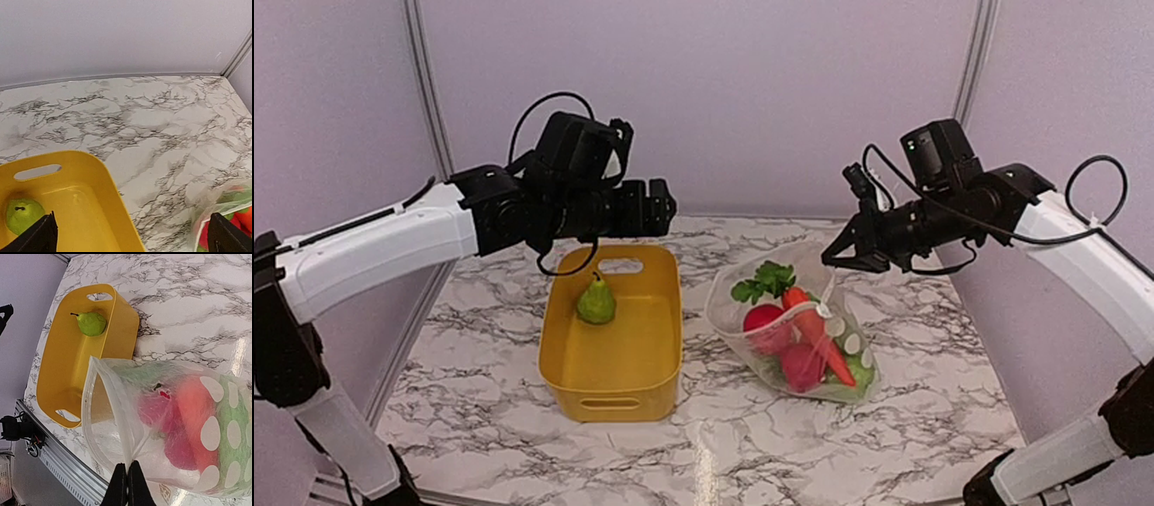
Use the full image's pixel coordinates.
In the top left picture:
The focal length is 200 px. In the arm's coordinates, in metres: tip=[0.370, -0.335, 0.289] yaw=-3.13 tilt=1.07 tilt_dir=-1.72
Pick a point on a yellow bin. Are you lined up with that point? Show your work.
Yellow bin: at (109, 179)
Going straight down, the gripper lands at: (91, 240)
Offset right in the image ≈ 0.013 m
Offset up in the image ≈ 0.086 m
Image right, in the arm's axes = (cos(yaw), sin(yaw)) = (cos(-3.13), sin(-3.13)) = (-1.000, -0.012)
Image up, in the arm's axes = (-sin(yaw), cos(yaw)) = (0.012, -1.000)
Move = offset right × image right + offset up × image up = 0.013 × (-1.000, -0.012) + 0.086 × (0.012, -1.000) = (-0.012, -0.086) m
Goal = tip + move = (0.370, -0.335) + (-0.012, -0.086) = (0.358, -0.421) m
Distance to move = √((-0.012)² + (-0.086)²) = 0.087 m
Lined up (within 0.02 m)? 0.087 ≥ 0.02, so no
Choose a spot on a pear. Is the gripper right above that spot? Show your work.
Pear: at (23, 214)
Going straight down, the gripper lands at: (91, 240)
Offset right in the image ≈ -0.108 m
Offset up in the image ≈ 0.022 m
Image right, in the arm's axes = (cos(yaw), sin(yaw)) = (cos(-3.13), sin(-3.13)) = (-1.000, -0.012)
Image up, in the arm's axes = (-sin(yaw), cos(yaw)) = (0.012, -1.000)
Move = offset right × image right + offset up × image up = -0.108 × (-1.000, -0.012) + 0.022 × (0.012, -1.000) = (0.108, -0.021) m
Goal = tip + move = (0.370, -0.335) + (0.108, -0.021) = (0.478, -0.356) m
Distance to move = √(0.108² + (-0.021)²) = 0.110 m
Lined up (within 0.02 m)? 0.110 ≥ 0.02, so no
